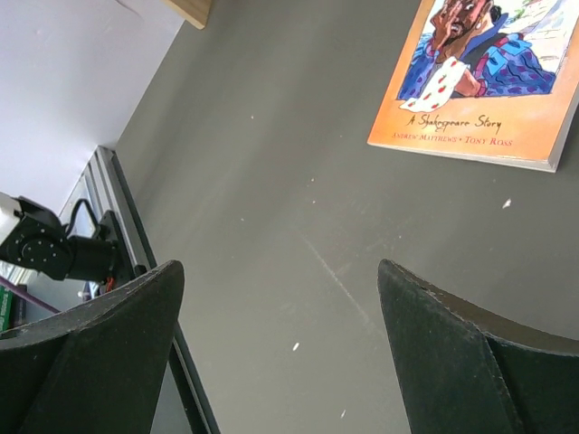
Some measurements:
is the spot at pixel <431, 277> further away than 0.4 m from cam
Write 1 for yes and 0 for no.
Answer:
0
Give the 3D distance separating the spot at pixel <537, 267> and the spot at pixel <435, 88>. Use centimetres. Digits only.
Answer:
13.9
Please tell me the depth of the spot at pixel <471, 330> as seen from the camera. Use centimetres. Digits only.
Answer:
7.8
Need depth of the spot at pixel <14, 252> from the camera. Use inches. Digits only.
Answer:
16.4
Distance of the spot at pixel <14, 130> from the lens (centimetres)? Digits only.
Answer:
63.3
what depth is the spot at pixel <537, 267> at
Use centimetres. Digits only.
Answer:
19.5
